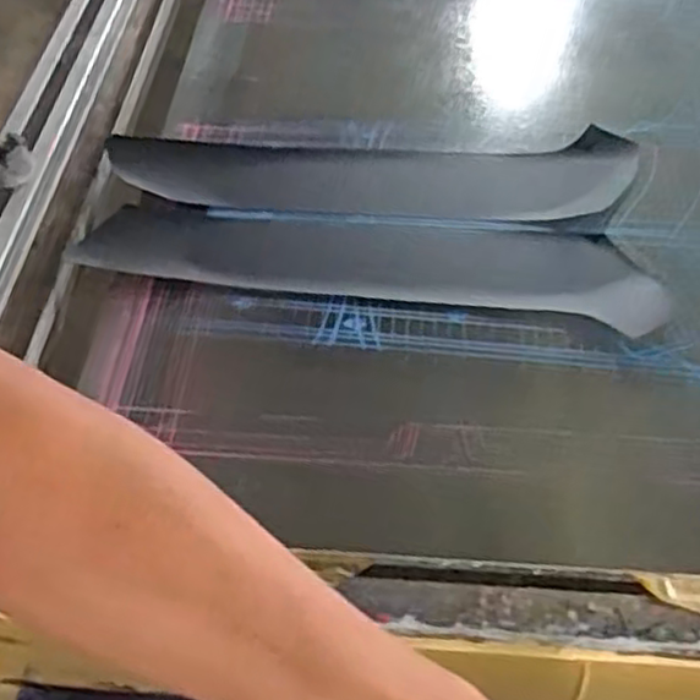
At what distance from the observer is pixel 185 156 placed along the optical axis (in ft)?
2.35

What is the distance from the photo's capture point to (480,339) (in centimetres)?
60.4

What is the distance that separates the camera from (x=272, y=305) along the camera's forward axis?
61.9 cm

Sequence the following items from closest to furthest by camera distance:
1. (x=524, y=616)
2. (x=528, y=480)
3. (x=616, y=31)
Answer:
(x=524, y=616) → (x=528, y=480) → (x=616, y=31)

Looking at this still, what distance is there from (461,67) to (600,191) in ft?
0.70

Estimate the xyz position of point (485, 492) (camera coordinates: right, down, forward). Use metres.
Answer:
(0.083, 0.087, 0.540)

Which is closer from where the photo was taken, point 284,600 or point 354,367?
point 284,600

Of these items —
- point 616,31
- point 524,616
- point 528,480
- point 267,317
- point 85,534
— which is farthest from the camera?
point 616,31

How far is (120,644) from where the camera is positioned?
0.30 m

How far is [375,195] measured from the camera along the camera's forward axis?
27.06 inches

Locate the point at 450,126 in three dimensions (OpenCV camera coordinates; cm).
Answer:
(9.0, -19.8, 74.6)

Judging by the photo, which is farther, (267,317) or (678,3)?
(678,3)

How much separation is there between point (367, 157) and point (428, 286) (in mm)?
155

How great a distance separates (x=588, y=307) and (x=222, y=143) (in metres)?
0.34

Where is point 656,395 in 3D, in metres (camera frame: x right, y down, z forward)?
(0.204, 0.030, 0.577)

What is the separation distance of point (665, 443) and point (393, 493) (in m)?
0.18

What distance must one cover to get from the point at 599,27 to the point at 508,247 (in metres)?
0.33

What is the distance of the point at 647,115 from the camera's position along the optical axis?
746 millimetres

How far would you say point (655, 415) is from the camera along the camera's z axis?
568 millimetres

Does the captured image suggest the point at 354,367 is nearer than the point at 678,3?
Yes

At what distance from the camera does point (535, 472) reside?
1.796 feet

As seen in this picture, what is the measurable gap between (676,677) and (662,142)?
0.45 metres

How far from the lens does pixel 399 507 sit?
21.02 inches
